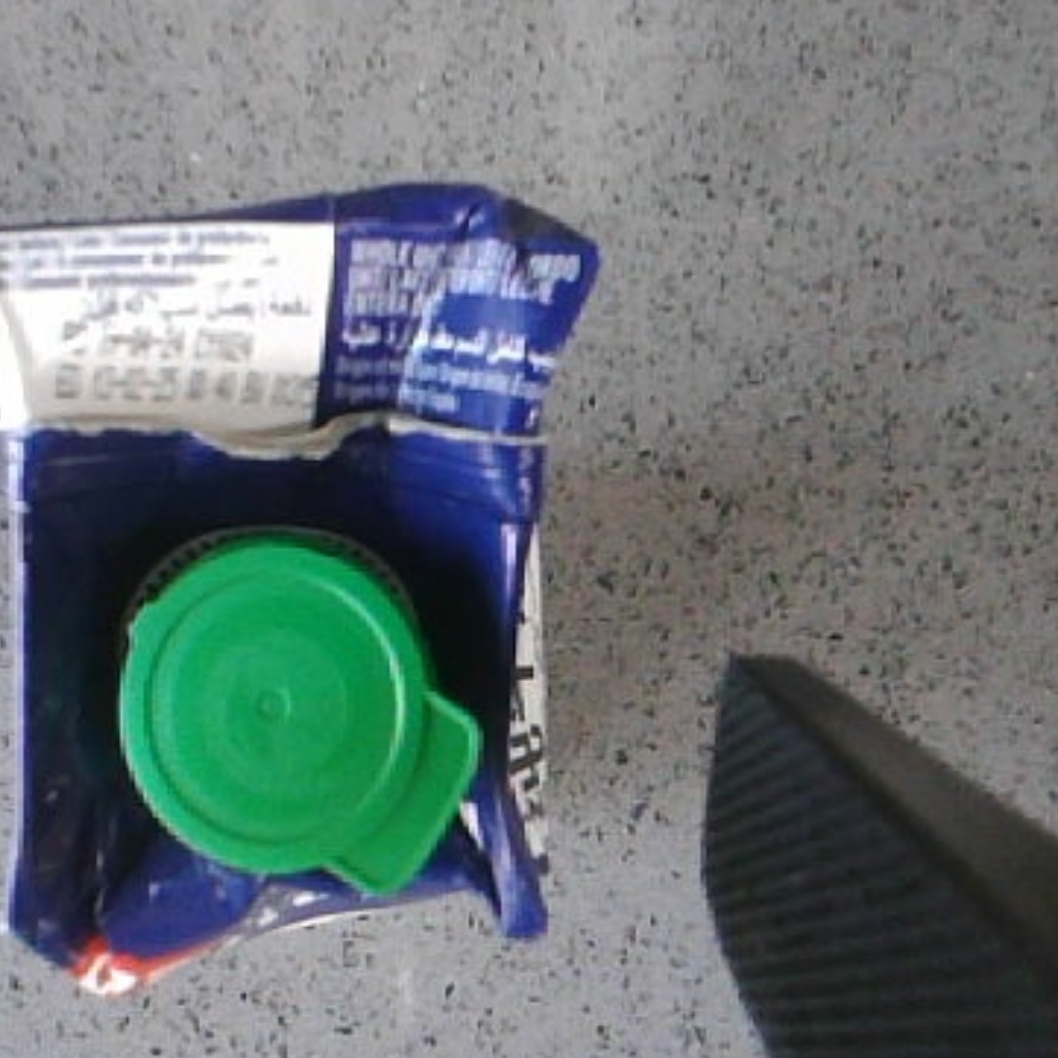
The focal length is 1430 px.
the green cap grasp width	36 mm
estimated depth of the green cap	141 mm
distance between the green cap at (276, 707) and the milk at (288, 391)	32 mm
